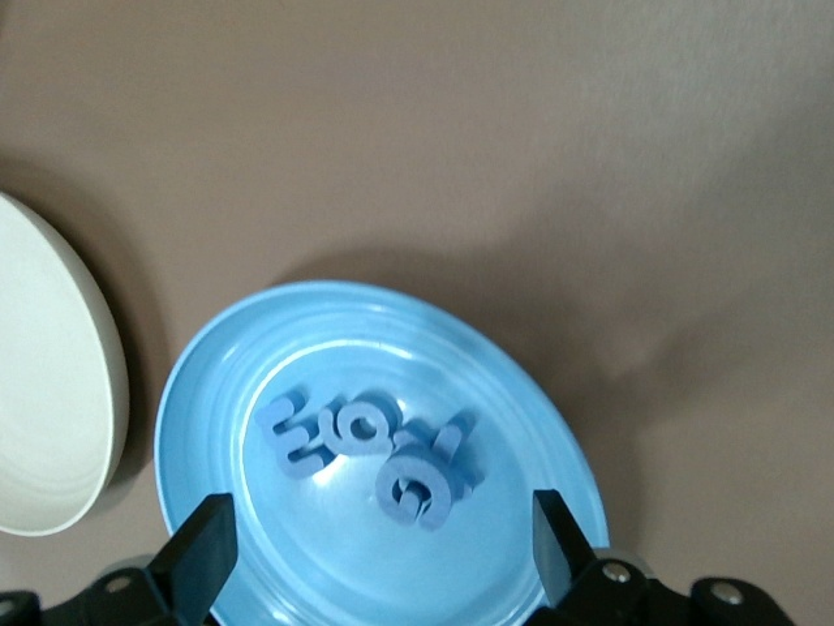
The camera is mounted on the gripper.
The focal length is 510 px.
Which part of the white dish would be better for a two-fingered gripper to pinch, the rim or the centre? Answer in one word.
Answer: Rim
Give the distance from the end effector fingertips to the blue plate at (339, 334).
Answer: 0.067 meters
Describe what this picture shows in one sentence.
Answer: A blue plate holding a few blue letter-shaped pieces sits on a plain brownish surface, with part of a white dish at the left and black gripper fingers at the bottom.
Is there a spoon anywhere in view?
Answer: No, there is no spoon.
